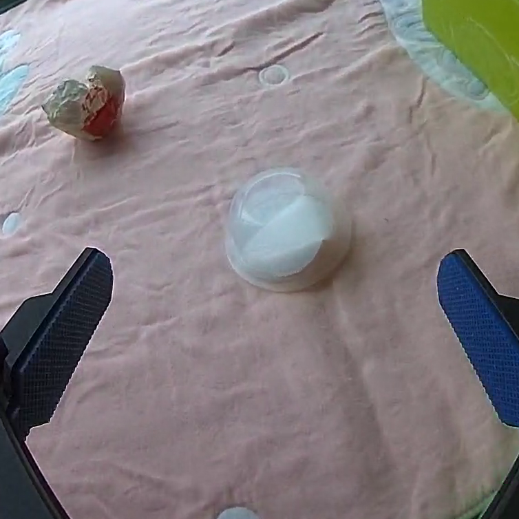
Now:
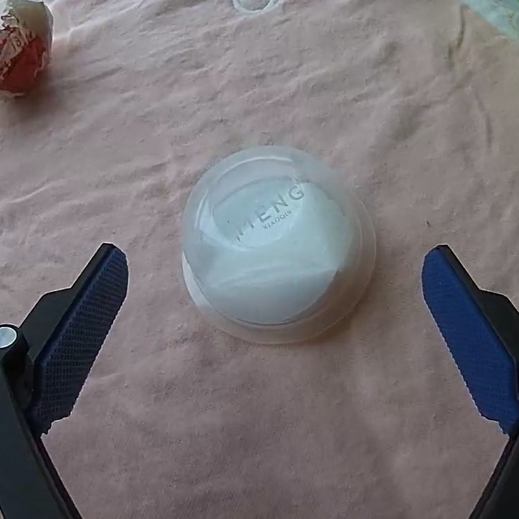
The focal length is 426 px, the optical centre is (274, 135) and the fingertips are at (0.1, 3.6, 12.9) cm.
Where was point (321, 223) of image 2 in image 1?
[315, 215]
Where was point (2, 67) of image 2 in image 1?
[90, 115]
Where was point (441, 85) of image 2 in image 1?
[401, 134]
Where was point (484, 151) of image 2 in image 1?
[429, 174]
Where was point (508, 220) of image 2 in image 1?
[443, 218]
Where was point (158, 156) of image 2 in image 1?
[208, 180]
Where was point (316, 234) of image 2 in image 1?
[312, 221]
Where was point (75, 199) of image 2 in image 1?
[148, 208]
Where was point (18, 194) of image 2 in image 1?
[101, 206]
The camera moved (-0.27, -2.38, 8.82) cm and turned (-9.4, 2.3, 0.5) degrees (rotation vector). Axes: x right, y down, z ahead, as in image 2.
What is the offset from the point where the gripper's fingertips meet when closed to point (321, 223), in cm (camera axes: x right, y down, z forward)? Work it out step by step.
Same point in image 1: (315, 215)
Lens distortion: small
Without the rotation = (315, 215) rotated by (9.4, -2.3, -0.5) degrees = (298, 144)
Parallax in y = 144 - 223 = -79 px
Pixels from centre = 144 - 135 = 9 px
Depth = (focal length * move down - pixels from centre * move ahead) / parallax = (426 * (-2.38) - 9 * 8.82) / (-79) = (-1013.88 - 79.38) / (-79) = -1093.26 / (-79) = 13.8 cm
Right of the camera = (x - centre x) * depth / focal length = (321 - 274) * 13.8 / 426 = 1.5 cm
Down from the camera = (y - centre y) * depth / focal length = (223 - 135) * 13.8 / 426 = 2.9 cm
From the fingertips = (right, down, depth) - fingertips = (1.5, 2.9, 13.8) - (0.1, 3.6, 12.9) = (1.4, -0.7, 0.9) cm
Would the fingertips close on that exact spot? maybe
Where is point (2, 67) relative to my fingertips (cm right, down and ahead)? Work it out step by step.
Same point in image 1: (90, 115)
Lens distortion: too large to triangulate
Estimated depth: about 18.6 cm
Right of the camera: about -14.2 cm
Down from the camera: about -3.6 cm
From the fingertips = (right, down, depth) - fingertips = (-14.2, -3.6, 18.6) - (0.1, 3.6, 12.9) = (-14.3, -7.2, 5.7) cm
Would the fingertips close on that exact spot? no
